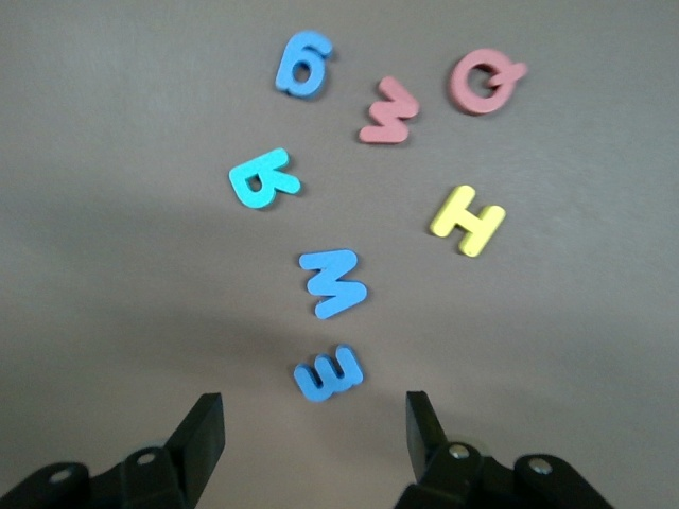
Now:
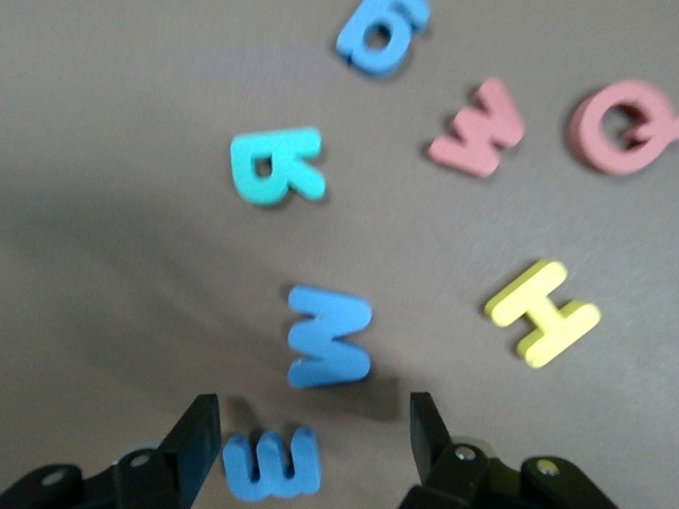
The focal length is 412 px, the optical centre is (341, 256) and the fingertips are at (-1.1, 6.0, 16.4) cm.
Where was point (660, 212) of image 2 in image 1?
[526, 128]
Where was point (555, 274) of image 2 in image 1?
[467, 192]
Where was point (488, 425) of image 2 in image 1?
[456, 303]
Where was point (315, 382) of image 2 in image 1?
[335, 311]
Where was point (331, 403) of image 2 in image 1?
[350, 321]
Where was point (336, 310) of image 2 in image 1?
[333, 261]
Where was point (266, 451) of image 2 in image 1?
[321, 365]
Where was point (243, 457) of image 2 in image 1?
[307, 374]
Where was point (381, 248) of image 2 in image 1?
[349, 211]
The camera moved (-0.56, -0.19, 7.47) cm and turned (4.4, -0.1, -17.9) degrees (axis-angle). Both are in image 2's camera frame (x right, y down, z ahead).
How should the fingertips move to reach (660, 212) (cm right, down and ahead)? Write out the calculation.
Same point in image 1: (526, 128)
Lens distortion: small
With the camera's turn undone = (526, 128) rotated by (-4.4, 0.1, 17.9) degrees = (549, 223)
Disparity in x = 549 - 660 = -111 px
Pixels from centre = 549 - 341 = 208 px
Depth = (focal length * move right - pixels from centre * move ahead) / disparity = (412 * (-0.56) - 208 * 7.47) / (-111) = (-230.72 - 1553.76) / (-111) = -1784.48 / (-111) = 16.1 cm
Right of the camera = (x - centre x) * depth / focal length = (660 - 341) * 16.1 / 412 = 12.5 cm
Down from the camera = (y - centre y) * depth / focal length = (212 - 256) * 16.1 / 412 = -1.7 cm
Offset = (right, down, depth) - fingertips = (12.5, -1.7, 16.1) - (-1.1, 6.0, 16.4) = (13.6, -7.7, -0.3) cm
Is that point where the fingertips would close? no
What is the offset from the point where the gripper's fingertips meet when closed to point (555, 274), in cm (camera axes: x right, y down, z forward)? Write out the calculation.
Same point in image 1: (467, 192)
Lens distortion: small
With the camera's turn undone = (467, 192) rotated by (-4.4, 0.1, 17.9) degrees = (476, 265)
Disparity in x = 476 - 555 = -79 px
Pixels from centre = 476 - 341 = 135 px
Depth = (focal length * move right - pixels from centre * move ahead) / disparity = (412 * (-0.56) - 135 * 7.47) / (-79) = (-230.72 - 1008.45) / (-79) = -1239.17 / (-79) = 15.7 cm
Right of the camera = (x - centre x) * depth / focal length = (555 - 341) * 15.7 / 412 = 8.2 cm
Down from the camera = (y - centre y) * depth / focal length = (274 - 256) * 15.7 / 412 = 0.7 cm
Offset = (right, down, depth) - fingertips = (8.2, 0.7, 15.7) - (-1.1, 6.0, 16.4) = (9.3, -5.3, -0.7) cm
Is that point where the fingertips would close? no
